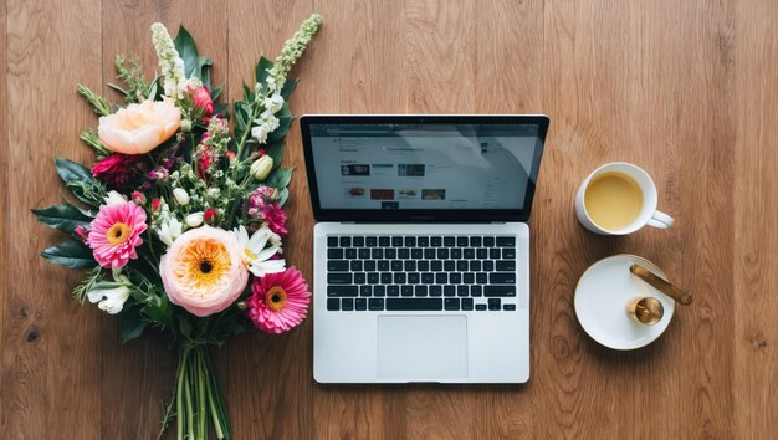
Using depth, how far is the surface at (389, 96) from the white saucer at (614, 300)?
around 42.6 cm
Distance of the white saucer from camera < 300 cm? Yes or no?
yes
How far off is the laptop at (420, 246) from the laptop keyboard at (419, 272)?
around 3.6 cm
Give the depth of the surface at (742, 256) relative to the camera.
around 115.6 cm
Estimate the distance from the camera to the white ceramic mug.
around 110.1 cm
what depth is the laptop at (420, 246) at
around 112.1 cm
How far away from the viewer does the surface at (464, 270) sit?
around 111.9 cm
How far away does the laptop keyboard sit from the point where this was shot?
around 112.0 cm
